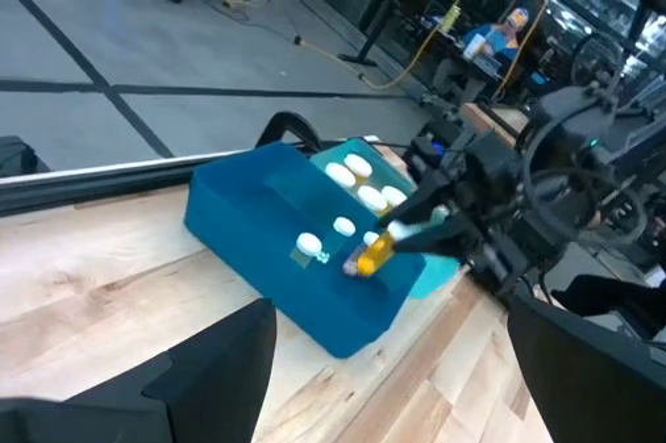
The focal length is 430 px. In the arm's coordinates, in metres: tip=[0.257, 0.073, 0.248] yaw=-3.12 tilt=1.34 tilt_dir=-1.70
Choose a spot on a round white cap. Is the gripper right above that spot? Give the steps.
Round white cap: pixel (308, 243)
Spot straight below the gripper: below the image
Offset right in the image ≈ 0.056 m
Offset up in the image ≈ 0.294 m
Image right, in the arm's axes = (cos(yaw), sin(yaw)) = (cos(-3.12), sin(-3.12)) = (-1.000, -0.022)
Image up, in the arm's axes = (-sin(yaw), cos(yaw)) = (0.022, -1.000)
Move = offset right × image right + offset up × image up = 0.056 × (-1.000, -0.022) + 0.294 × (0.022, -1.000) = (-0.050, -0.295) m
Target = tip + move = (0.257, 0.073) + (-0.050, -0.295) = (0.207, -0.222) m
Distance to move = √((-0.050)² + (-0.295)²) = 0.299 m
Lined up (within 0.02 m)? 0.299 ≥ 0.02, so no
